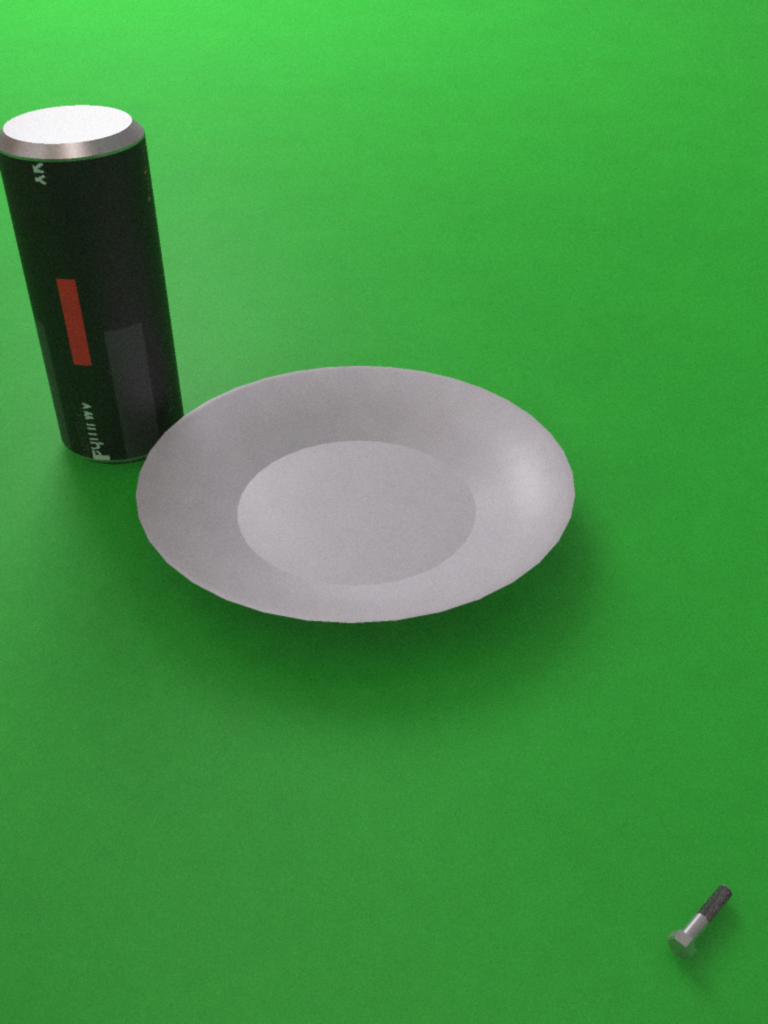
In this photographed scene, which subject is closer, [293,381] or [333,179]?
[293,381]

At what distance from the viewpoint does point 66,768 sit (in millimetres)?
303

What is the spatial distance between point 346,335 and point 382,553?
7.14 inches

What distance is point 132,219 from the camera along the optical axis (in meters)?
0.37

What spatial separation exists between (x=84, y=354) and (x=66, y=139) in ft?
0.26

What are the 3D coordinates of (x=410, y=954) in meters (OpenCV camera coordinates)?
(0.007, 0.112, 0.257)

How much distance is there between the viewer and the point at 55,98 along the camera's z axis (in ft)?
2.83

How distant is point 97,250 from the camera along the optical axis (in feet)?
1.21

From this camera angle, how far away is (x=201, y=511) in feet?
1.27

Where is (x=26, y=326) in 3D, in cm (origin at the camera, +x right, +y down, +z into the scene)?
(-18.7, -9.7, 52.9)

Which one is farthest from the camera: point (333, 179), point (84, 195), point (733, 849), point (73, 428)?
point (333, 179)

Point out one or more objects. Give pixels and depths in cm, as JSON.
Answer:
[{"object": "bolt", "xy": [698, 923], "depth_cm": 25.8}, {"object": "plate", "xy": [355, 494], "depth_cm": 40.6}]

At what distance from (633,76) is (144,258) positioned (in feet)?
2.28

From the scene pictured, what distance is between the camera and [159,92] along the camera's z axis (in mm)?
877

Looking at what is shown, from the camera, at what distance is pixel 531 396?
474mm

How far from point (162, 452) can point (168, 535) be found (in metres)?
0.05

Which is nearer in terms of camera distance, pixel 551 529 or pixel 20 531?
pixel 551 529

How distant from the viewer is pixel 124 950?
0.26 metres
